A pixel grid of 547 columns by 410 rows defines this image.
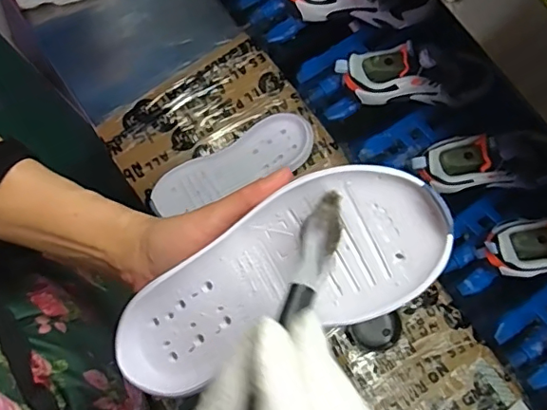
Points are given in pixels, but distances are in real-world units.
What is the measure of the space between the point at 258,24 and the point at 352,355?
461 mm

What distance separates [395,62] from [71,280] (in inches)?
17.71

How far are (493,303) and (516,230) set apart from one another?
256 millimetres

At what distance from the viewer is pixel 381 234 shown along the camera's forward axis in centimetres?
29.6

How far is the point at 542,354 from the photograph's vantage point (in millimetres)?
669

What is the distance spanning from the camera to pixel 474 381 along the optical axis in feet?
2.08

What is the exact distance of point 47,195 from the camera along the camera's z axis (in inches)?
13.69

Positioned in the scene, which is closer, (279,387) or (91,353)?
(279,387)

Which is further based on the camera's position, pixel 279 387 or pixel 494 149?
pixel 494 149

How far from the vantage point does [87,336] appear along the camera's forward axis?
410 millimetres

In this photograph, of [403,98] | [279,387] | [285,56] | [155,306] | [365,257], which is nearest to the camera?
[279,387]

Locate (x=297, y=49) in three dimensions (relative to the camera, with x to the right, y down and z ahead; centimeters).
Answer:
(4.6, -29.4, 100.1)

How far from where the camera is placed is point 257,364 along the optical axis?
24.9cm

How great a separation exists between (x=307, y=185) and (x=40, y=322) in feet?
0.77

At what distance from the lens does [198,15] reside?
713mm

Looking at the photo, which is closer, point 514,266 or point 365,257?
point 365,257

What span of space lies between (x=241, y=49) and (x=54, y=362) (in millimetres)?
465

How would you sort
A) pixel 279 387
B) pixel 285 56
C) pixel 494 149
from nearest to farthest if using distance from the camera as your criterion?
1. pixel 279 387
2. pixel 494 149
3. pixel 285 56

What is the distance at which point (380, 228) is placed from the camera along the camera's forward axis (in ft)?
0.97

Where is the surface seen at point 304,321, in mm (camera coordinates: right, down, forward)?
(15, 57, 264)

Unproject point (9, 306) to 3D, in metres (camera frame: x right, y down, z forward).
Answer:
(-0.191, 0.073, 0.383)

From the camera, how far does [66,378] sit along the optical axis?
37.3 centimetres

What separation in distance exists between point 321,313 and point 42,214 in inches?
7.51
